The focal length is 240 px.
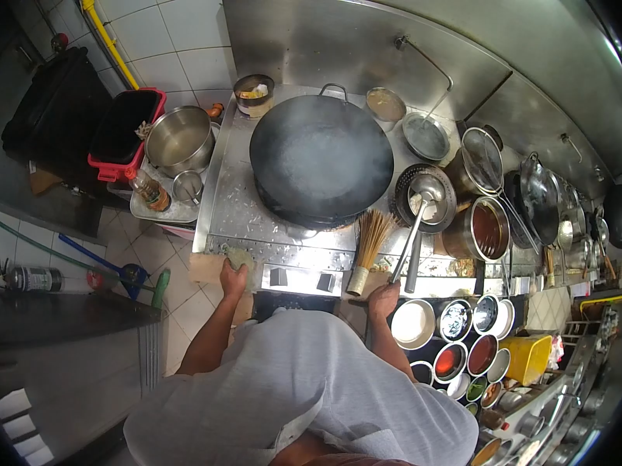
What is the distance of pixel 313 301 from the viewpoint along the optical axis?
1.393m

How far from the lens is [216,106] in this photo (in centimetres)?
114.2

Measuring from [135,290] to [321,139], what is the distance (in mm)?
1473

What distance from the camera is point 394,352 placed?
0.502 m

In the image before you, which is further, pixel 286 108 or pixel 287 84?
pixel 287 84

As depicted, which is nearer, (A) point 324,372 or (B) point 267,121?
(A) point 324,372

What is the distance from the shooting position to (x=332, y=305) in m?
1.433

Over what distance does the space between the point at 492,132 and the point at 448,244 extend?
2.187 feet

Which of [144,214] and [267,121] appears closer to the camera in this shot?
[267,121]

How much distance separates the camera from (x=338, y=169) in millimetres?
746

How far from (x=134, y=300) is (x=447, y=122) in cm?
212.9

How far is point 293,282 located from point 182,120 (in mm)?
714

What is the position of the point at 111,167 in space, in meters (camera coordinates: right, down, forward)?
(-0.867, -0.274, 0.741)

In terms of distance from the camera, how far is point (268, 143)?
2.269ft

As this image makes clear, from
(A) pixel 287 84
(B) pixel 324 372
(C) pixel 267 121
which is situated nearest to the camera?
(B) pixel 324 372

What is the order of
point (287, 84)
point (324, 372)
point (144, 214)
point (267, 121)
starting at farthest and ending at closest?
point (287, 84)
point (144, 214)
point (267, 121)
point (324, 372)

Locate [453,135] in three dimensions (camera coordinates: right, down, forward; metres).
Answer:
(0.722, -0.475, 0.965)

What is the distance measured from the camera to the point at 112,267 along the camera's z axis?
122.8 cm

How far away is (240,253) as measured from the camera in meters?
0.685

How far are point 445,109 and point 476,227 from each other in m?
1.661

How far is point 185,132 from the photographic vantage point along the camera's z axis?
80.9cm

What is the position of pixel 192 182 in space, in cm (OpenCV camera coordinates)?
(-44.0, -18.7, 79.7)

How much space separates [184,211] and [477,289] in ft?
3.869
